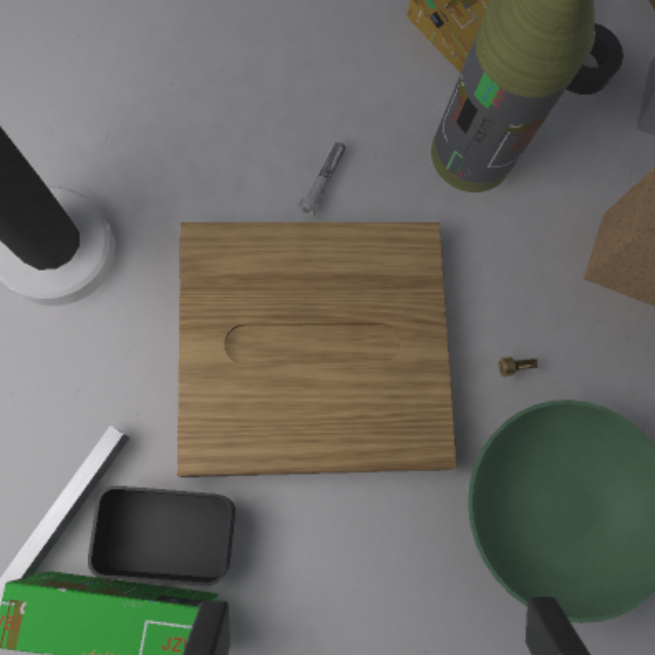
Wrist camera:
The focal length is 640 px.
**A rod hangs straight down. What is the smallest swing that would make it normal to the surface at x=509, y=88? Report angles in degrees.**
90

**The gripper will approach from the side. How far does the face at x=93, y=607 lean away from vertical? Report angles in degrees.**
90

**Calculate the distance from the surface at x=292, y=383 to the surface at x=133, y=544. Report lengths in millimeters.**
161

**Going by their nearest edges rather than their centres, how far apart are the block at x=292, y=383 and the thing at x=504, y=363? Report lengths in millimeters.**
45

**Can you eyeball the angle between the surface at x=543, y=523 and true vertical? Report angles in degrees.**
90

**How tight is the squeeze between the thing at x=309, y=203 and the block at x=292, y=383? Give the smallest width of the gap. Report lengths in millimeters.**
14

